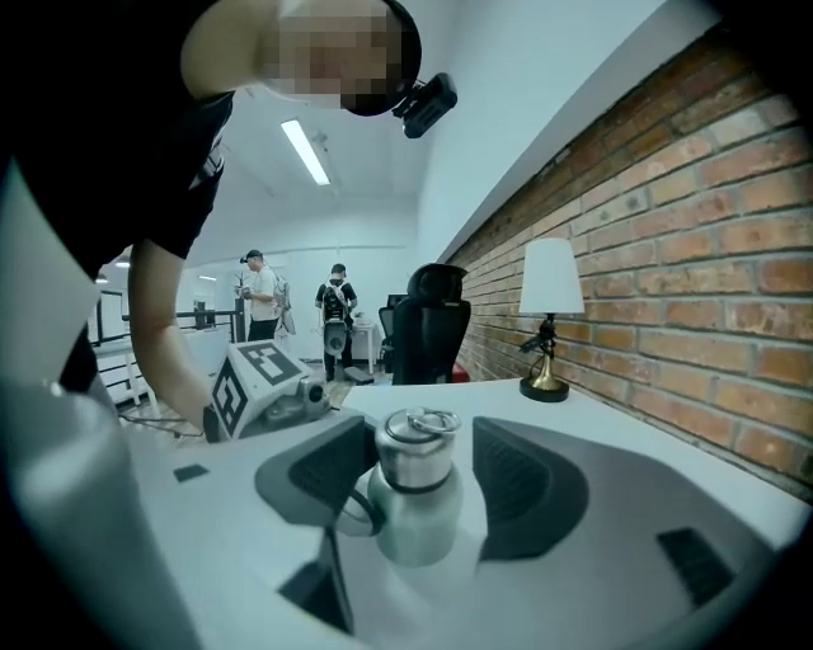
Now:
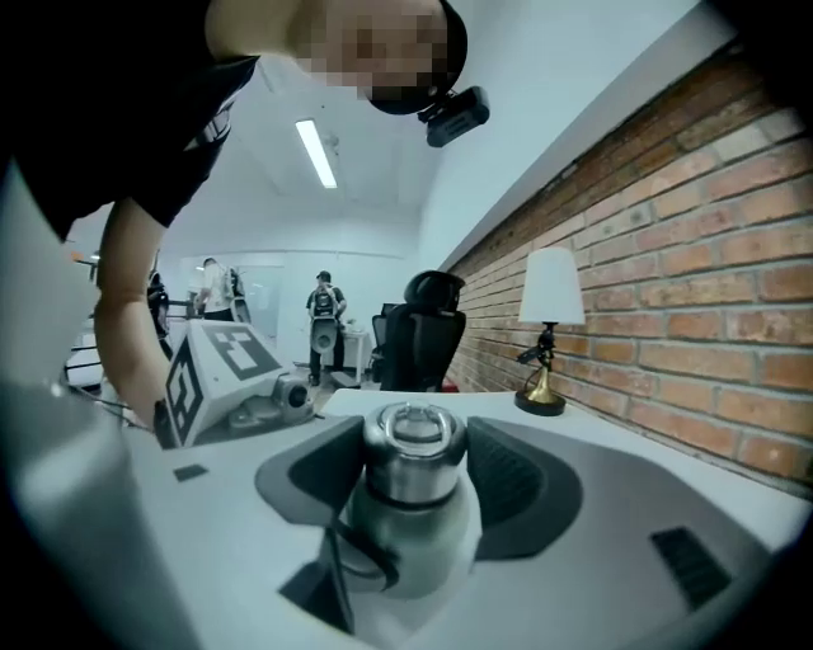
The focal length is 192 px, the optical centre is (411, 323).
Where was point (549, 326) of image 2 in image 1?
[549, 317]
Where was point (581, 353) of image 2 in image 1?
[582, 339]
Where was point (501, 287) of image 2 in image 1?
[503, 274]
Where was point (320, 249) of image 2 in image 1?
[321, 246]
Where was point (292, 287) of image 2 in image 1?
[298, 286]
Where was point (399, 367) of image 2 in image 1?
[409, 359]
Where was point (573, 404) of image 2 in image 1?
[577, 389]
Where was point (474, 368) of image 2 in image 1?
[482, 354]
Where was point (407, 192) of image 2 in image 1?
[401, 180]
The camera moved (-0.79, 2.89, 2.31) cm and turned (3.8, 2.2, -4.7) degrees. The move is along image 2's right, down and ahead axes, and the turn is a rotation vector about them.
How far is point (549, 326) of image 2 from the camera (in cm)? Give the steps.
Same point in image 1: (549, 317)
Lens distortion: too large to triangulate
Depth: about 39.3 cm
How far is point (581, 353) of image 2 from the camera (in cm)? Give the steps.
Same point in image 1: (582, 339)
Lens distortion: too large to triangulate
Depth: about 39.9 cm
